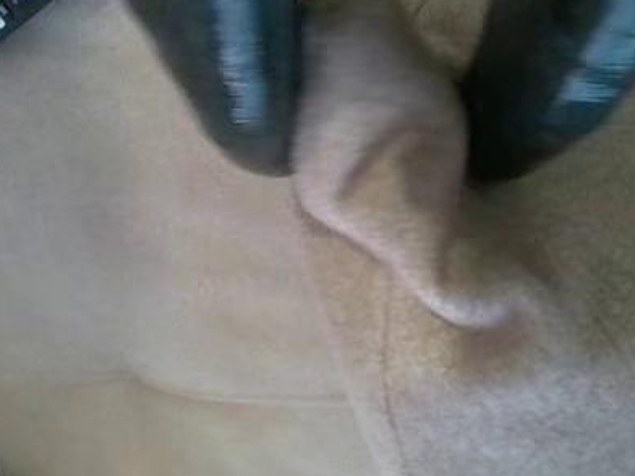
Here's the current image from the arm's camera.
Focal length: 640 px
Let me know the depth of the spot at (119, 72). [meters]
About 0.281 meters from the camera.
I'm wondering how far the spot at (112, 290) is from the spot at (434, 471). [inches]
About 12.1 inches apart.
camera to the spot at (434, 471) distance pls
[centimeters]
Looks like 9.2 centimeters.
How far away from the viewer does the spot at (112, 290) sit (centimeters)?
It's 36.9 centimeters away.
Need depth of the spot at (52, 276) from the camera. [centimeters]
Roughly 39.5 centimeters from the viewpoint.
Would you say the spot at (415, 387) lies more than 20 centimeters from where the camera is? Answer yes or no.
no
